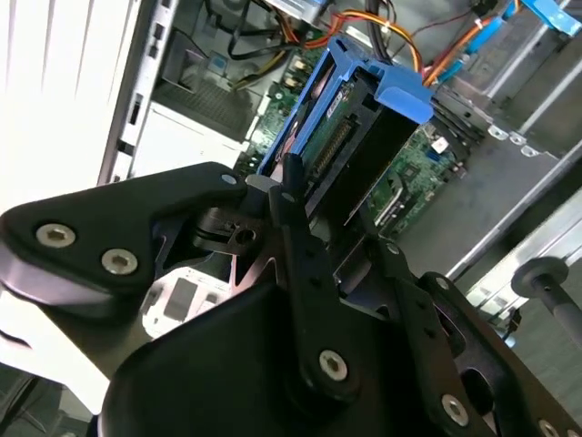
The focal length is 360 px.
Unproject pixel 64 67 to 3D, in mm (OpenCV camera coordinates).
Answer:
(-269, -177, 424)

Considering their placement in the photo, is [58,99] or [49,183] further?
[49,183]

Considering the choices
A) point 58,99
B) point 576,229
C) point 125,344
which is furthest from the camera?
point 576,229

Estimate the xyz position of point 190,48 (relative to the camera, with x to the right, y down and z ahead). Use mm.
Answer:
(-73, -123, 263)

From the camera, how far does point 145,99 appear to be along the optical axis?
273 mm

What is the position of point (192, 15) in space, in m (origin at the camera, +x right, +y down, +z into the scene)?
(-0.101, -0.206, 0.367)

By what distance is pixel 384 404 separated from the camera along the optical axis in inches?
2.76

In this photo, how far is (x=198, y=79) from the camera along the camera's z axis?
37.0 cm

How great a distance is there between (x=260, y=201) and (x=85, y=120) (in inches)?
17.35

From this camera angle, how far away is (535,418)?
80 millimetres

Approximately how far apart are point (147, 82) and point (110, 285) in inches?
9.53

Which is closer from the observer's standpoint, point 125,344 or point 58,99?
point 125,344

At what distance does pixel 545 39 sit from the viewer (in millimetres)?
379

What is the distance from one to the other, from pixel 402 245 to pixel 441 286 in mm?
391

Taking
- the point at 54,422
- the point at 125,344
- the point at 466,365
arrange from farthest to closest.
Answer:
the point at 54,422 → the point at 466,365 → the point at 125,344

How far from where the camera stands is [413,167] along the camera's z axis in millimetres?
452

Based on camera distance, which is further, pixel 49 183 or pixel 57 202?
pixel 49 183

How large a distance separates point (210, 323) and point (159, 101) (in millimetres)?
260

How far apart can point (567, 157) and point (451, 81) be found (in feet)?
0.402

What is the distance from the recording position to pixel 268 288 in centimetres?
8.5

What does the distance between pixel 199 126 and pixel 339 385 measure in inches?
10.42

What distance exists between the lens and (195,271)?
0.359 meters

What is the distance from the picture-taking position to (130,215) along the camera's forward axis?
8.0 centimetres
